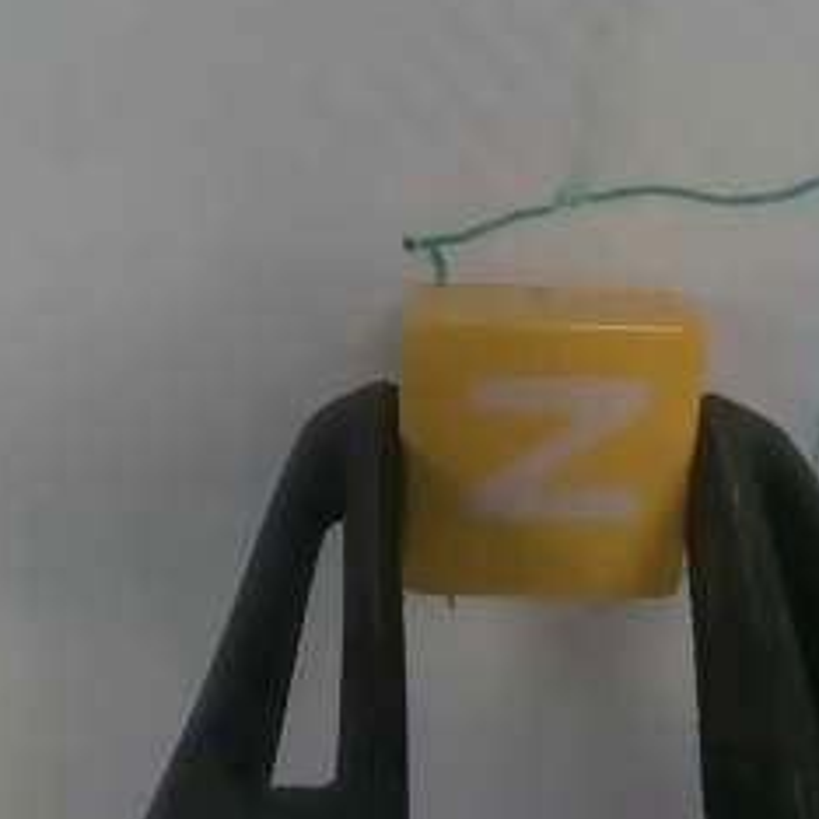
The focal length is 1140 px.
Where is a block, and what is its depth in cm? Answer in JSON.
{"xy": [554, 376], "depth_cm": 11.1}
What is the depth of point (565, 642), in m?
0.152
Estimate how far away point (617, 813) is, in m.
0.164
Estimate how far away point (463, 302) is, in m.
0.115
